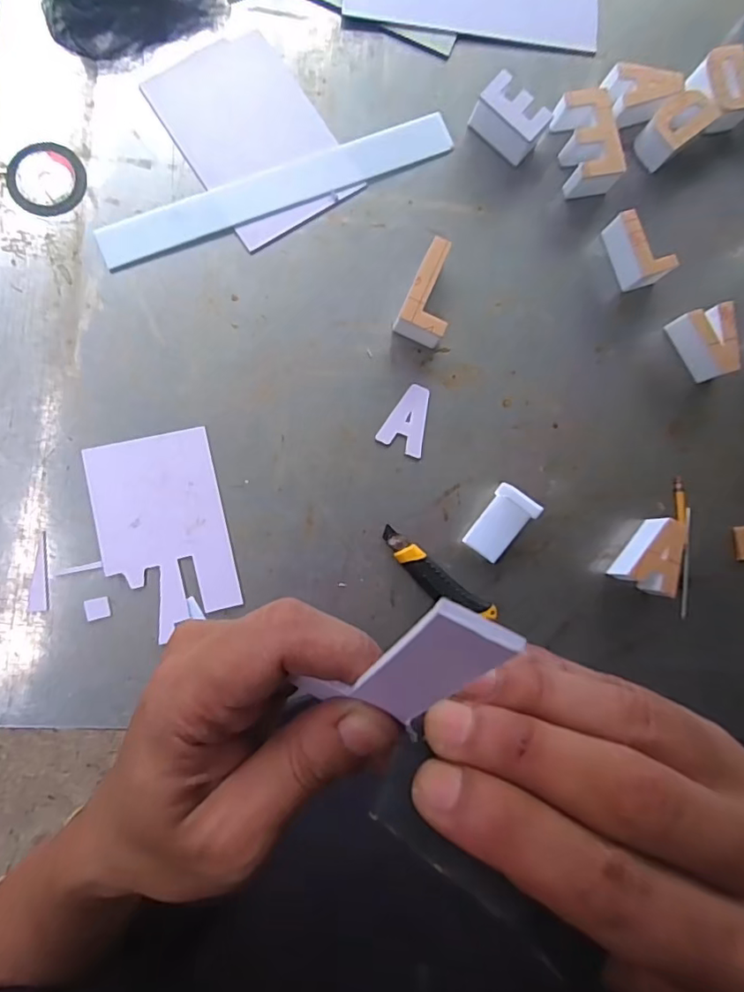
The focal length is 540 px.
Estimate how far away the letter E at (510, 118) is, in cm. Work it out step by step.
Edge pixels: (481, 92), (537, 142)
True size across the line of sight ~ 9.2 cm
Apparent size = sqrt((537 - 481)**2 + (142 - 92)**2) = 75 px
Distance = focal length * true size / apparent size = 540 * 9.2 / 75 = 66.2 cm
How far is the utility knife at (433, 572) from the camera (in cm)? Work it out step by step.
Edge pixels: (383, 530), (495, 620)
True size across the line of sight ~ 16.5 cm
Apparent size = sqrt((495 - 383)**2 + (620 - 530)**2) = 144 px
Distance = focal length * true size / apparent size = 540 * 16.5 / 144 = 61.9 cm
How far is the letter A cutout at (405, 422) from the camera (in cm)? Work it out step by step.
Edge pixels: (417, 384), (389, 445)
True size across the line of sight ~ 8.1 cm
Apparent size = sqrt((417 - 389)**2 + (445 - 384)**2) = 67 px
Distance = focal length * true size / apparent size = 540 * 8.1 / 67 = 65.3 cm
